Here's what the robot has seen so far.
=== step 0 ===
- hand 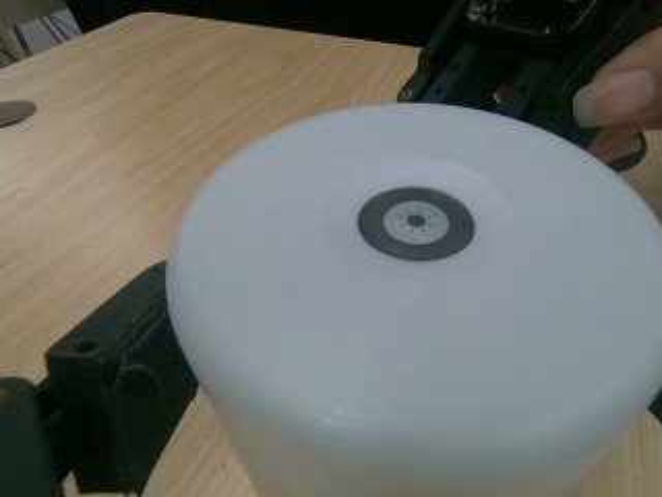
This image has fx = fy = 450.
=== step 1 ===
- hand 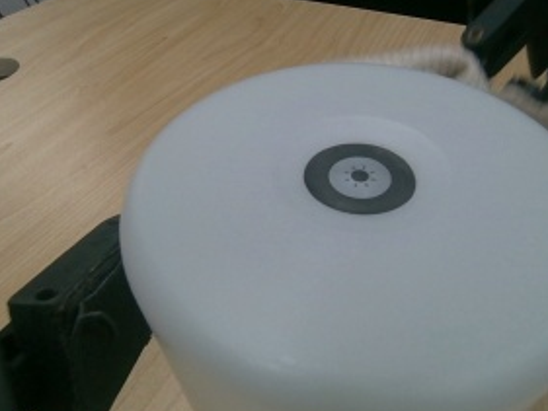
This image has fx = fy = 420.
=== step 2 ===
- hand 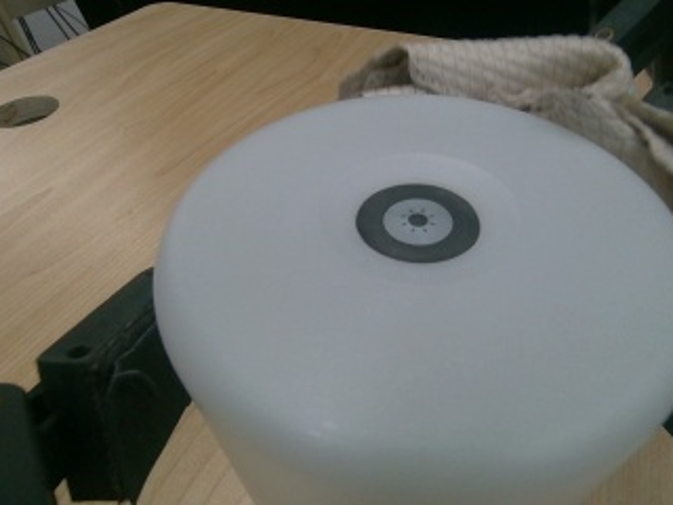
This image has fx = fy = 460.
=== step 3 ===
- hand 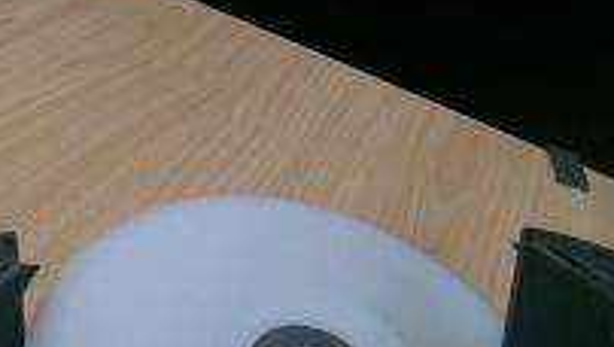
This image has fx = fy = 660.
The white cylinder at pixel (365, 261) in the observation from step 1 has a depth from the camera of 5.6 centimetres.
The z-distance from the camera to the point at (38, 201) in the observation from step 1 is 24.9 centimetres.
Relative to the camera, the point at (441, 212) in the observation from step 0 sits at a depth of 7.1 centimetres.
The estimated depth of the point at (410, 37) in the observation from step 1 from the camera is 38.1 centimetres.
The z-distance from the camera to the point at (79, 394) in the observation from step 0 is 6.5 centimetres.
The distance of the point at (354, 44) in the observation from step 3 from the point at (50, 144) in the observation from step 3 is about 47.6 centimetres.
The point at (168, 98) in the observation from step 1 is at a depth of 32.2 centimetres.
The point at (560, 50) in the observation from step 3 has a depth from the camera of 67.1 centimetres.
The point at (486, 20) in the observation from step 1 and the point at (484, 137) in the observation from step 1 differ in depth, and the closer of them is the point at (484, 137) in the observation from step 1.
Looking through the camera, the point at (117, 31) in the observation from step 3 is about 42.4 centimetres away.
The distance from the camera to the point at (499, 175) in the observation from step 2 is 7.5 centimetres.
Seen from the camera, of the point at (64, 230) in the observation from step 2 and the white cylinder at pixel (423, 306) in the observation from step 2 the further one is the point at (64, 230) in the observation from step 2.
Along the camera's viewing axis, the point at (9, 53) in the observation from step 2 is 130.8 centimetres out.
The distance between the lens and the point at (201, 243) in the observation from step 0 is 6.9 centimetres.
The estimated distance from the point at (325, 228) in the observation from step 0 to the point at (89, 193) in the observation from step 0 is 26.8 centimetres.
